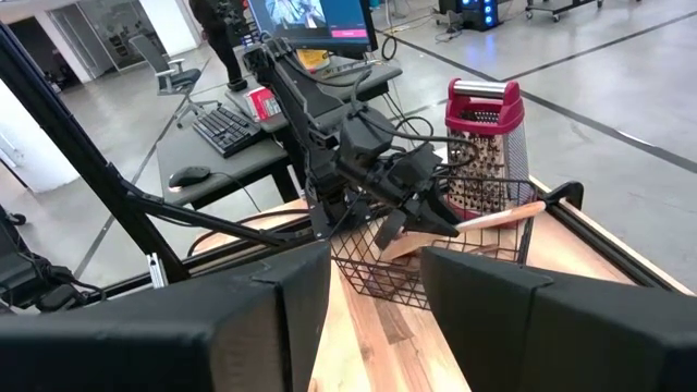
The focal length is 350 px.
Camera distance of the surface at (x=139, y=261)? That's 242.4 cm.
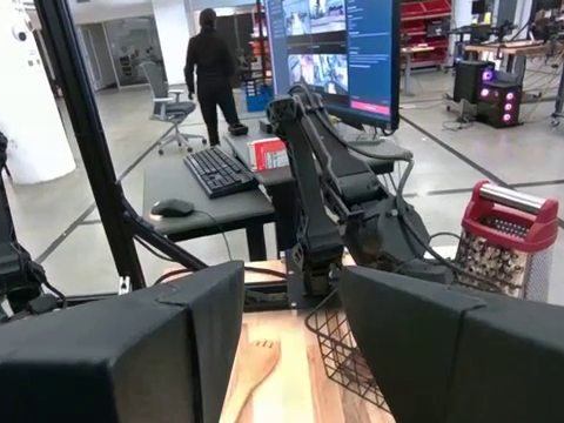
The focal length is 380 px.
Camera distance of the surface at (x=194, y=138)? That's 462.4 cm.
